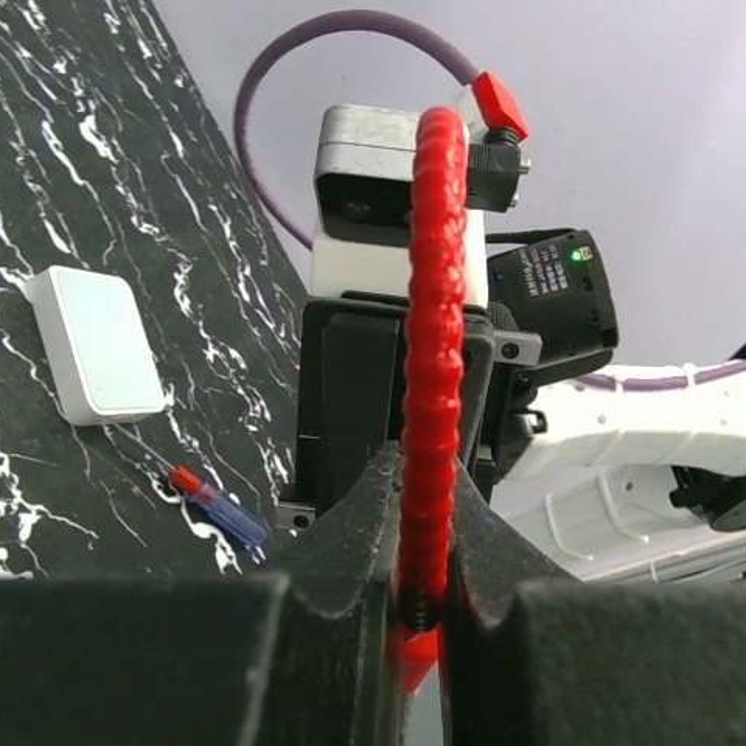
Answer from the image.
**Question:** Edge to edge, how wide is the white box? Measure in centimeters. A rough figure will do. Answer in JSON.
**Answer:** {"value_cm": 7}

**Question:** I'd like the real length of the white box, please. Measure in centimeters. A rough figure will do. Answer in JSON.
**Answer:** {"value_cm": 11}

**Question:** distance camera the screwdriver
Measure in centimeters. A rough figure will do. Answer in JSON.
**Answer:** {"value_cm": 52}

